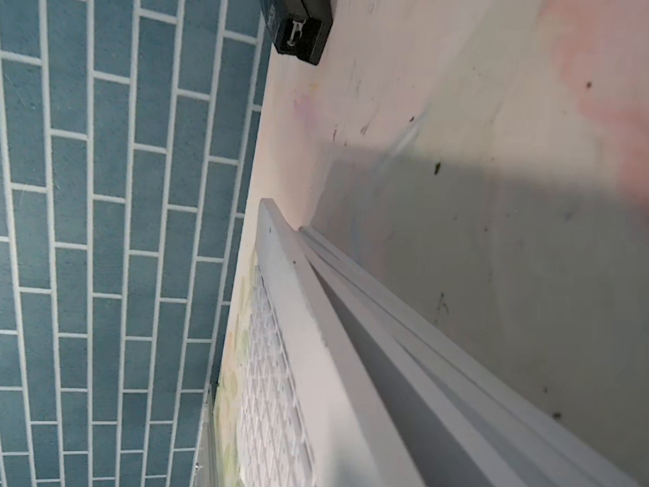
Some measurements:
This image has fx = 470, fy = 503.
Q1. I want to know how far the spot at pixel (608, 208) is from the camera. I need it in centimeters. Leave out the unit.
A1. 9.2

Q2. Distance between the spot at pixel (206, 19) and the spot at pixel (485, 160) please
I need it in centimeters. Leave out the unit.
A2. 44.6

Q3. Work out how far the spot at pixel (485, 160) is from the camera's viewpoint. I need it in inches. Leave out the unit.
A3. 5.1

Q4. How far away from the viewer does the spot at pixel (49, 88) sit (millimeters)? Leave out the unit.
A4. 485

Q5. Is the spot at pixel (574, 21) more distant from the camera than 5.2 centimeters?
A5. Yes.

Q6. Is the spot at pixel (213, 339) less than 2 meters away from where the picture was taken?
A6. Yes.

